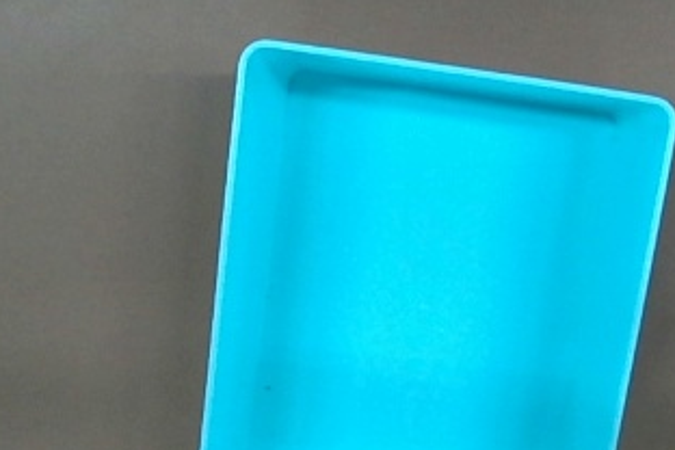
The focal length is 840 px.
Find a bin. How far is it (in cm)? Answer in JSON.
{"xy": [435, 327], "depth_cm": 56.6}
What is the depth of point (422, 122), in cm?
54.6
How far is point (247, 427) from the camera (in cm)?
56.3
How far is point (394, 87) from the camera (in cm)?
53.5
